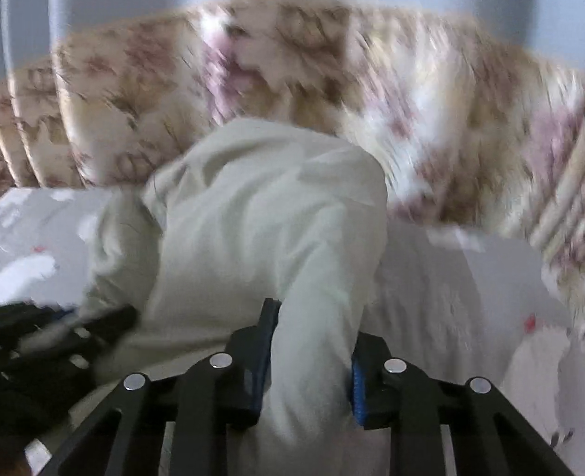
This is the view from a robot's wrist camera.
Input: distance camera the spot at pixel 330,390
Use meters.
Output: 0.077
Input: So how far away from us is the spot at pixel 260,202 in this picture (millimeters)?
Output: 144
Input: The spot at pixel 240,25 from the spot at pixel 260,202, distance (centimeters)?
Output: 25.4
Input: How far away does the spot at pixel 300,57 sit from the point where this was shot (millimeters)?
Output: 317
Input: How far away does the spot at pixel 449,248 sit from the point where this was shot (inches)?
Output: 11.2
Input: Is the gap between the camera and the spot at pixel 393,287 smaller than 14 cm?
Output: No
